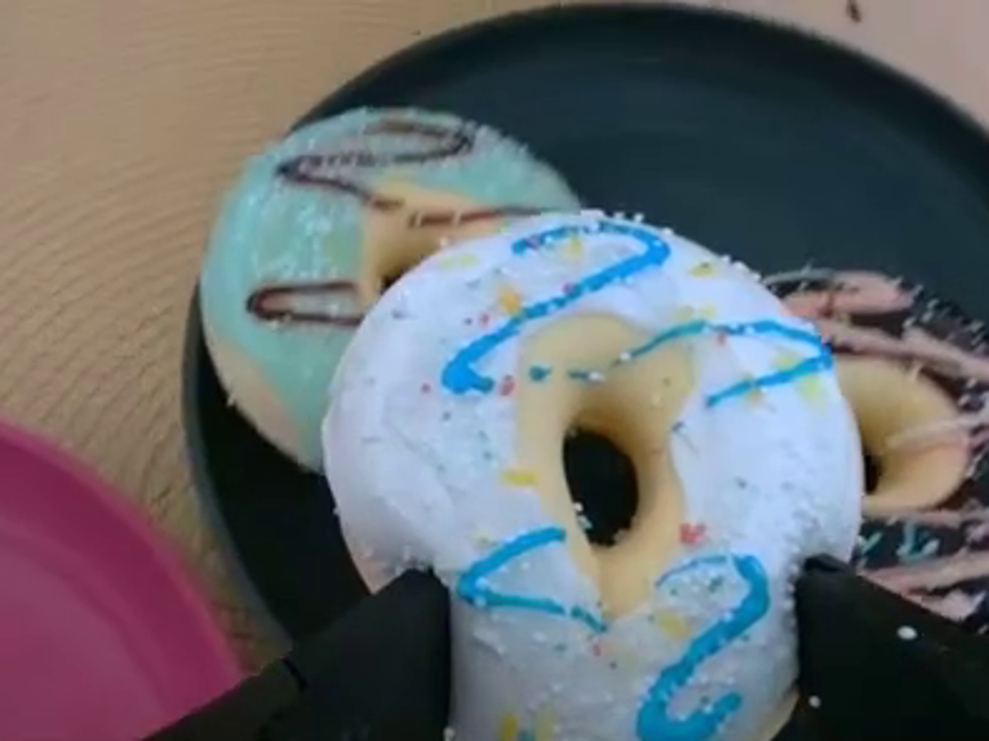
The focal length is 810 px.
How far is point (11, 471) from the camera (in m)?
0.163
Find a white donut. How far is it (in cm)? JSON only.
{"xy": [577, 324], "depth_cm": 10.5}
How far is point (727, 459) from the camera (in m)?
0.099
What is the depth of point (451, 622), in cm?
9.3
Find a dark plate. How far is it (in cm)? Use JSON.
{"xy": [717, 123], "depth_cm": 22.2}
